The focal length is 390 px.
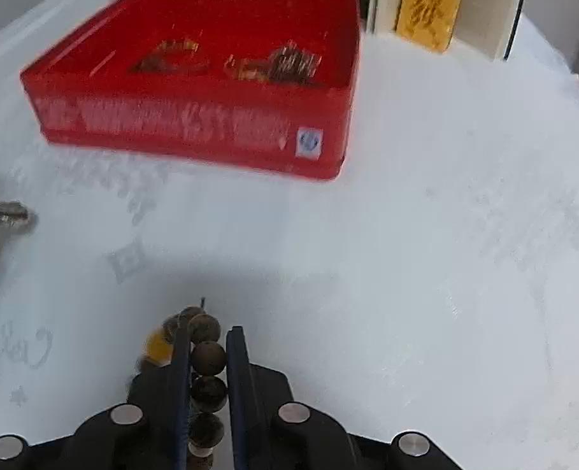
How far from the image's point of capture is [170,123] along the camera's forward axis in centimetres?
24.4

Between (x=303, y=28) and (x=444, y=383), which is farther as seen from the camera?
(x=303, y=28)

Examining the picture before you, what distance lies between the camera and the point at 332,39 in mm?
394

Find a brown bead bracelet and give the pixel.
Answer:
(203,379)

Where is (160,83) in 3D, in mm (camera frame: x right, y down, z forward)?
(-76, -95, 219)

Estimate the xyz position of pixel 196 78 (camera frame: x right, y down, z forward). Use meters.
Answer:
(-0.052, -0.093, 0.214)

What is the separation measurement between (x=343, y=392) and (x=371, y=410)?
0.02m

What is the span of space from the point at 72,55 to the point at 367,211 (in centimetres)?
28.7

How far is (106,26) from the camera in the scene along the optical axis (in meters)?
0.33

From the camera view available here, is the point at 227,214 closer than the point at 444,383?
No

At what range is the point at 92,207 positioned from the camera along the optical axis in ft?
0.78

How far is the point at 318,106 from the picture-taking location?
21.6 cm

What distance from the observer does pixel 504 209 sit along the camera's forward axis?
255 mm

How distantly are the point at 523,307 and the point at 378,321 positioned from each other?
9.9cm

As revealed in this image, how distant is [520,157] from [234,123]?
24.5cm

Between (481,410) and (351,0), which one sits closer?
(481,410)

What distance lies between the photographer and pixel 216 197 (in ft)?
0.81

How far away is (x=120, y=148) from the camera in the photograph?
0.27 meters
